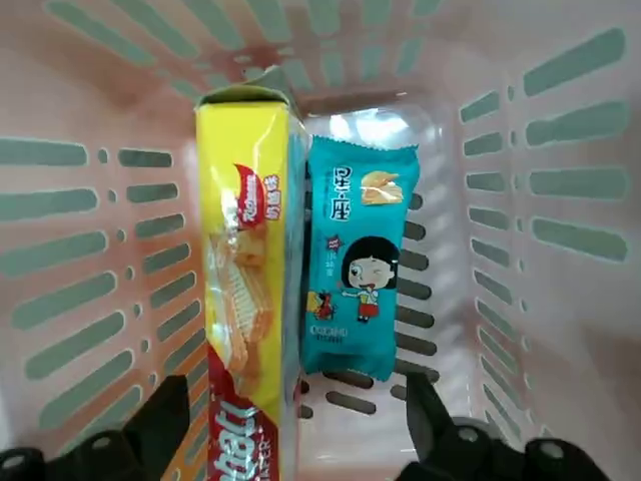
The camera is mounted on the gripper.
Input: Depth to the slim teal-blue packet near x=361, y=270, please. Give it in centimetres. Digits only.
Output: 19.6
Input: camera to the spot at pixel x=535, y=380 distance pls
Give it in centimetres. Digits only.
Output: 15.6
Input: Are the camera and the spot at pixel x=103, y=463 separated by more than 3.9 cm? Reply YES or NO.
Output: YES
